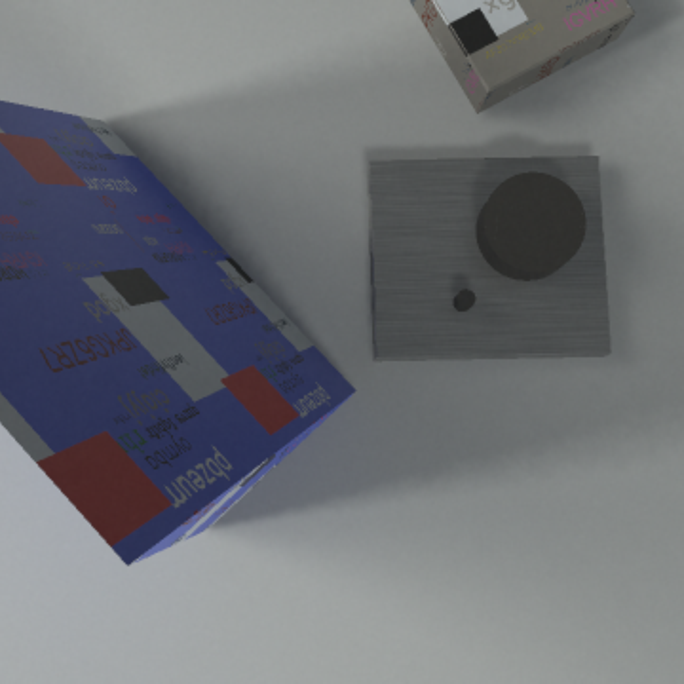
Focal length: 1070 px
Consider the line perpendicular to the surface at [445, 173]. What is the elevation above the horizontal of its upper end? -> 90°
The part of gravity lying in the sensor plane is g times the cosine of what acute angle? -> 81°
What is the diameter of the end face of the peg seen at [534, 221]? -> 0.031 metres
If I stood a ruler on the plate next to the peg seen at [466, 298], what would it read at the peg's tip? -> 0.008 metres
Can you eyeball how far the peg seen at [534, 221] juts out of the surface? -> 0.013 metres
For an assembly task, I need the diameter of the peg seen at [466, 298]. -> 0.006 metres
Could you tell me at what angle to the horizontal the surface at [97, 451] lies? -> 69°
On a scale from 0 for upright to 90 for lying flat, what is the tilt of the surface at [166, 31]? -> 90°
